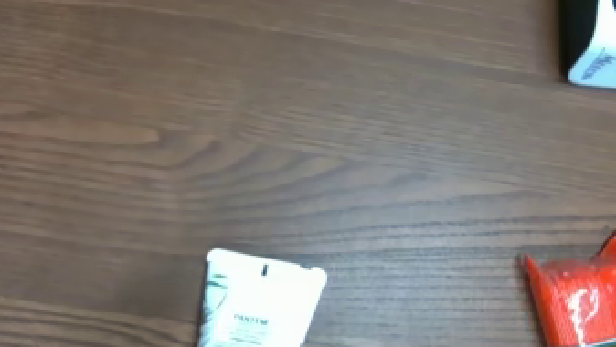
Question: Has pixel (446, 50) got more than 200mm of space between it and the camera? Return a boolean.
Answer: True

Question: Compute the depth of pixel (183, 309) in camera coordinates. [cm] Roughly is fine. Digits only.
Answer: 39

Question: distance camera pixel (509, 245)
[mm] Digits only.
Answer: 409

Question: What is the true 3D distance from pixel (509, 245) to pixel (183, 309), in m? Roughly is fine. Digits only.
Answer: 0.22

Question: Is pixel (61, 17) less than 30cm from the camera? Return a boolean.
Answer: False

